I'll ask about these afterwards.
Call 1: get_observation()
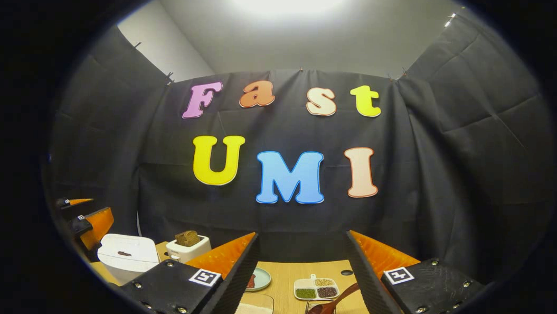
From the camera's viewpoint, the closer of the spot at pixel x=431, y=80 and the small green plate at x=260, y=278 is the small green plate at x=260, y=278.
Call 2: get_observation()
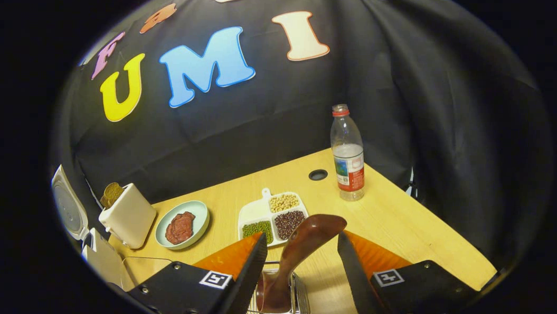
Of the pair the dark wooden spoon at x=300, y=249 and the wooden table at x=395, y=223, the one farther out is the wooden table.
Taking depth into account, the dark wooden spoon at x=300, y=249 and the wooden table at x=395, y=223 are 237 millimeters apart.
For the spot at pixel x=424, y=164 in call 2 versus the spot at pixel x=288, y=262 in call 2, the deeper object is the spot at pixel x=424, y=164 in call 2.
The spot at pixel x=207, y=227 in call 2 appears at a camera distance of 371 millimeters.
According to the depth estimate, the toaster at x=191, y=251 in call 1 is 472 millimeters from the camera.
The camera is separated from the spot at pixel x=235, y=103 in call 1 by 1036 millimeters.
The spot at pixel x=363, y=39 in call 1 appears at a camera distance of 1545 millimeters.
